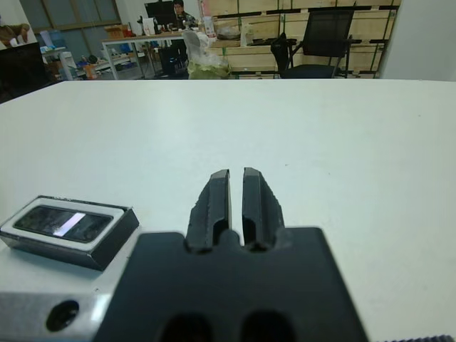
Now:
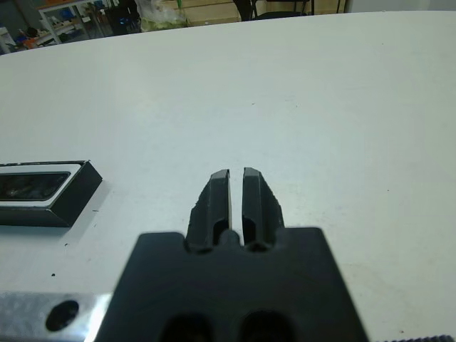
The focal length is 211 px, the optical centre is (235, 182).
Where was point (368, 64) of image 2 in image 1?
[403, 136]
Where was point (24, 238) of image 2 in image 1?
[59, 274]
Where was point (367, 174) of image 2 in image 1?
[400, 264]
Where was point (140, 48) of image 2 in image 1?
[186, 94]
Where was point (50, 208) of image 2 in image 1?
[90, 253]
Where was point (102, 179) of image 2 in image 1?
[139, 224]
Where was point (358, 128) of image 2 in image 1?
[392, 208]
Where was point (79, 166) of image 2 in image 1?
[122, 212]
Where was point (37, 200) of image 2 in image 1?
[79, 241]
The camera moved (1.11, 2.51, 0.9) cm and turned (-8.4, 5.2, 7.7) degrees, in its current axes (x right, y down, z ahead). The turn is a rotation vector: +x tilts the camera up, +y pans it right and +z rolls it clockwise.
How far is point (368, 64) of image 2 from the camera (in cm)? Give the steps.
In image 1: (403, 136)
Lens distortion: small
Corrected for the turn = (403, 136) rotated by (8.4, -5.2, -7.7) degrees = (372, 86)
Parallax in y = 86 − 64 = 22 px
Pixels from centre = 86 − 182 = -96 px
Depth = (focal length × move down − pixels from centre × move ahead) ÷ parallax = (211 × 2.51 − (-96) × 0.9) ÷ 22 = (529.61 − (-86.4)) ÷ 22 = 616.01 ÷ 22 = 28.0 cm
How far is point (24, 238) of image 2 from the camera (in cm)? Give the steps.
In image 1: (59, 274)
Lens distortion: too large to triangulate
Estimated depth ≈ 14.7 cm
